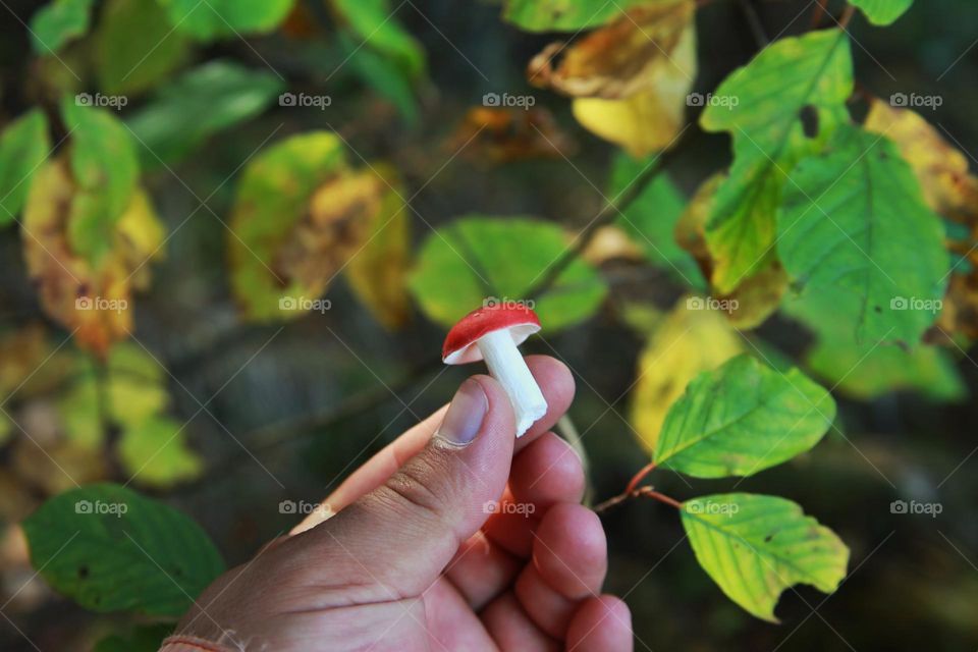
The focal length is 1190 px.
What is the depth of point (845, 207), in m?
0.331
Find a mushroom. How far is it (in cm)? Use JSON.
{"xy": [500, 354], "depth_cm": 34.6}
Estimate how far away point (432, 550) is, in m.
0.334
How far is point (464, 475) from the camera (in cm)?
33.5
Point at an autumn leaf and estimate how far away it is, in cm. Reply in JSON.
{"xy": [74, 271], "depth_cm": 44.2}
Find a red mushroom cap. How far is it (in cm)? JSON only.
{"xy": [484, 326], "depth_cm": 33.6}
